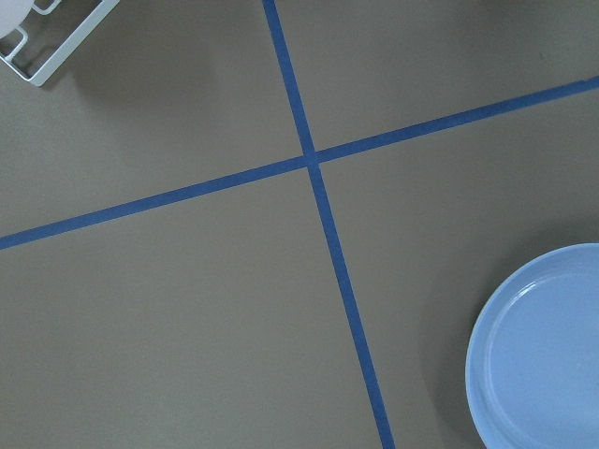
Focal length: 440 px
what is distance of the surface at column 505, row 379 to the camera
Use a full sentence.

From where the picture was taken, the surface at column 505, row 379 is about 35.3 centimetres away.

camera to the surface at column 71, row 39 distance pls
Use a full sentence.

The surface at column 71, row 39 is at a depth of 35.5 centimetres.

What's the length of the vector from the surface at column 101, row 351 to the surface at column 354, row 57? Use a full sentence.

Taking depth into account, the surface at column 101, row 351 and the surface at column 354, row 57 are 32.0 centimetres apart.

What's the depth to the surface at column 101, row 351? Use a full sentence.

The distance from the camera to the surface at column 101, row 351 comes out to 36.1 centimetres.

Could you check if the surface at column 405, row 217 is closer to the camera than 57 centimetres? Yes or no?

Yes.

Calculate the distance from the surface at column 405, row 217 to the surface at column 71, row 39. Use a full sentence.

The surface at column 405, row 217 and the surface at column 71, row 39 are 30.9 centimetres apart.

